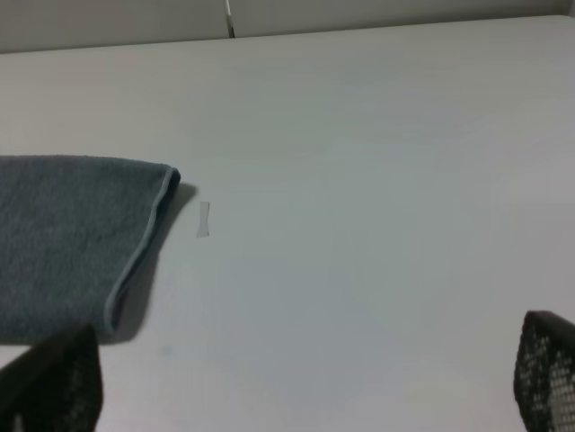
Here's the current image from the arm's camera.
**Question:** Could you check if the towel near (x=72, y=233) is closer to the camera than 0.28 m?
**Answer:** No.

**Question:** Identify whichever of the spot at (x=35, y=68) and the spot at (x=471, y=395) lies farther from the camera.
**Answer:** The spot at (x=35, y=68).

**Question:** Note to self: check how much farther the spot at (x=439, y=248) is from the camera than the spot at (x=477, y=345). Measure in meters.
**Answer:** 0.060 m.

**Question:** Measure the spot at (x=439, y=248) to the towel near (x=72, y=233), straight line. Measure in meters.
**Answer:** 0.305 m.

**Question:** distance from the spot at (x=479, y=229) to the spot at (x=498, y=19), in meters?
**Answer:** 0.348 m.

